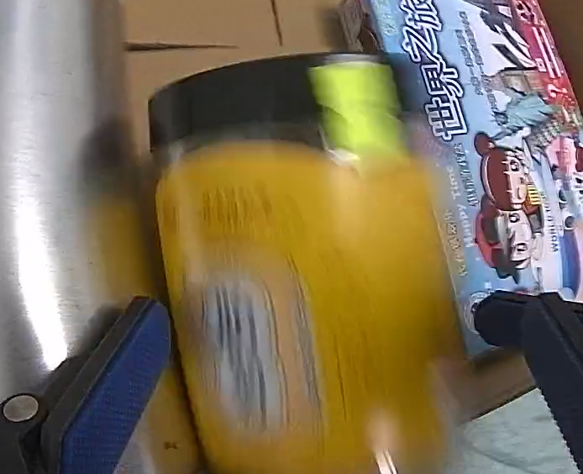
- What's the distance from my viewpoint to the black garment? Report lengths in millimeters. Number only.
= black garment not visible
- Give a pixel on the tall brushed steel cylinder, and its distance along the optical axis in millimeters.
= 7,181, 121 mm
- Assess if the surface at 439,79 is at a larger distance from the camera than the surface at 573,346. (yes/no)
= yes
